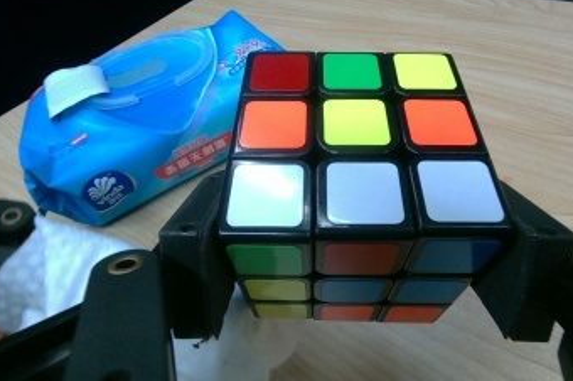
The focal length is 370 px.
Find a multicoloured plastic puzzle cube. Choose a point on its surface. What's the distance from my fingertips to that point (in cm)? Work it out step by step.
Where the fingertips would meet: pixel (340, 199), depth ≈ 11.2 cm
Multicoloured plastic puzzle cube: pixel (358, 167), depth ≈ 7.7 cm
Forward = object depth − fingertip depth = 7.7 − 11.2 = -3.5 cm
Right of the fingertips ≈ 0.1 cm
Down from the fingertips ≈ -0.9 cm
Total distance = √(forward² + right² + down²) = √((-3.5)² + 0.1² + (-0.9)²) = 3.6 cm
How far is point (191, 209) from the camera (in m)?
0.075
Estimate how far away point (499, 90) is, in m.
0.292
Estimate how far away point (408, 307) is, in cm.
9.9
